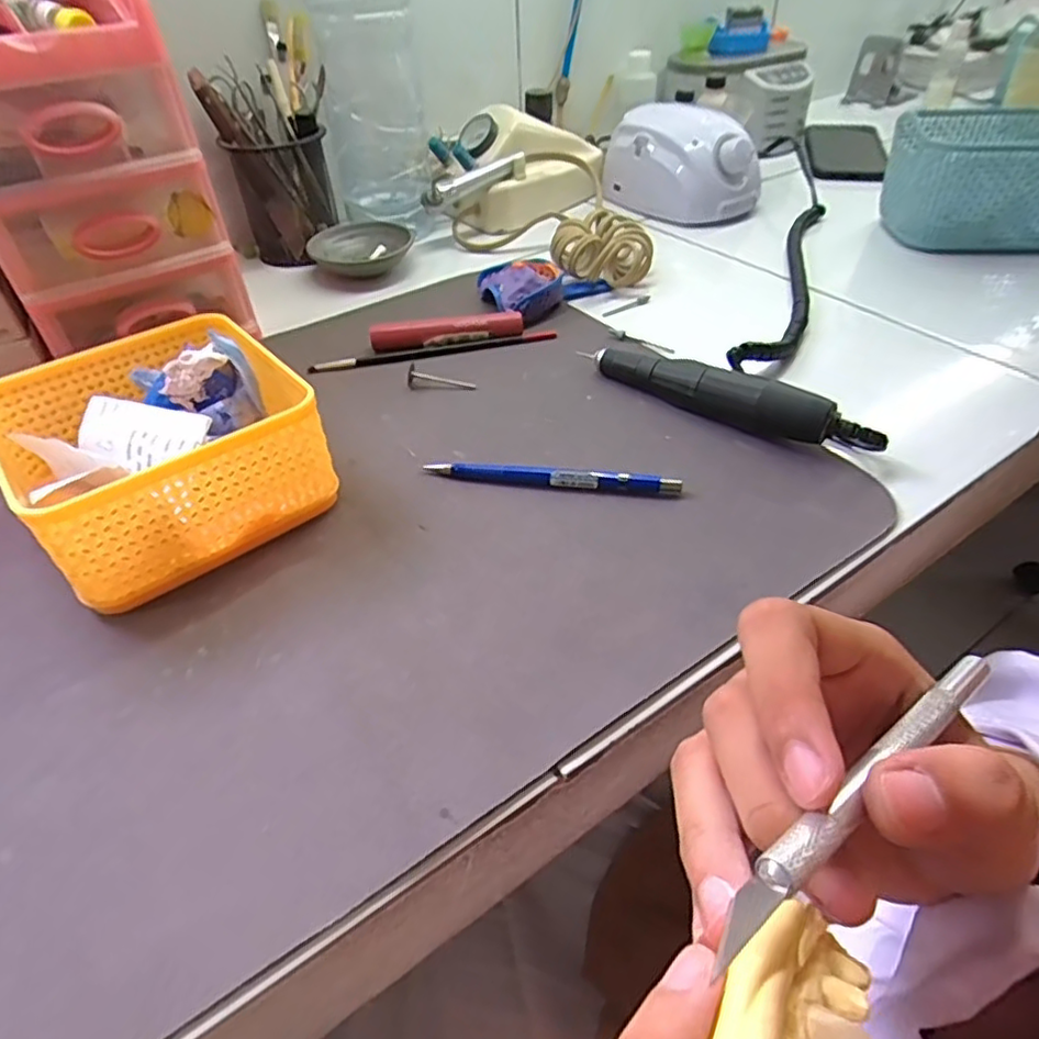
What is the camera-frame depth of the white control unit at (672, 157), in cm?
64.0
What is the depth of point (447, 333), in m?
0.46
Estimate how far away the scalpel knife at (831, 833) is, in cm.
14.8
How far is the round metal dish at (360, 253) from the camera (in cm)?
57.2
